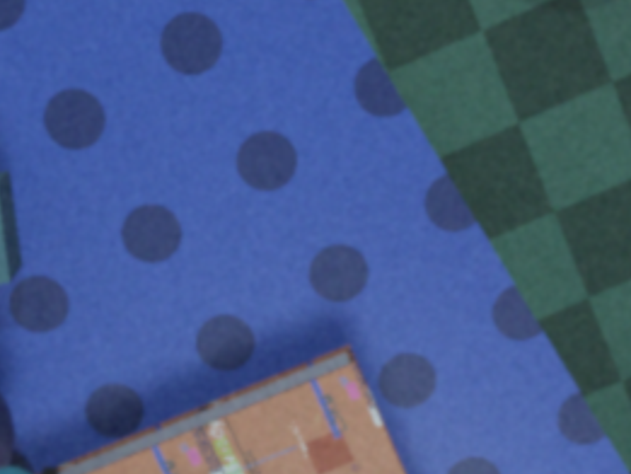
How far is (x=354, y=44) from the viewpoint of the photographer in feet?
1.05

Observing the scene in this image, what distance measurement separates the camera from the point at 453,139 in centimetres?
33.0

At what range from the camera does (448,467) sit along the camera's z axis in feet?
1.16

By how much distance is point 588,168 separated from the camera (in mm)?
335

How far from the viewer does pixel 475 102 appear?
1.075 feet

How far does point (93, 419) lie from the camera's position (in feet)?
1.12

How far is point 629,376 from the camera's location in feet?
1.15
